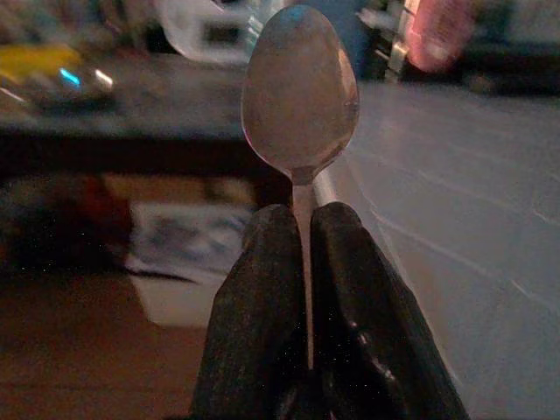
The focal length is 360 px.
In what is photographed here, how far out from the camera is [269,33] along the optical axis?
0.124 meters

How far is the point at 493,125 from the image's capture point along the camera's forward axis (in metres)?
0.485

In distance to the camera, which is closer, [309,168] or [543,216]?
[309,168]

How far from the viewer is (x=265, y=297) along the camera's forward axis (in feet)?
0.201

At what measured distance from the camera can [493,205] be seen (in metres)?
0.289

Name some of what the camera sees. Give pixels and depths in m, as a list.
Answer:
- metal spoon (300,97): 0.119 m

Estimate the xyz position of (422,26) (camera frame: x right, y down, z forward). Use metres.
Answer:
(0.251, -0.314, 0.625)

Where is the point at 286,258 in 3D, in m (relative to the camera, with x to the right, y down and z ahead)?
(0.001, 0.011, 0.070)

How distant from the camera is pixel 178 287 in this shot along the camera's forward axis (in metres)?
0.925

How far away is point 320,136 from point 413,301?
68 millimetres

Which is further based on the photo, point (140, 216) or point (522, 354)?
point (140, 216)

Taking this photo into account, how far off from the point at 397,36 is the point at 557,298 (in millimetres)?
654

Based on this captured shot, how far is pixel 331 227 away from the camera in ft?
0.262

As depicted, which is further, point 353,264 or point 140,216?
point 140,216

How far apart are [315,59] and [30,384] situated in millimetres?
1122

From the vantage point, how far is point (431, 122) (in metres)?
0.494

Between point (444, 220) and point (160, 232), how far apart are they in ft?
2.812

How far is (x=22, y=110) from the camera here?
496mm
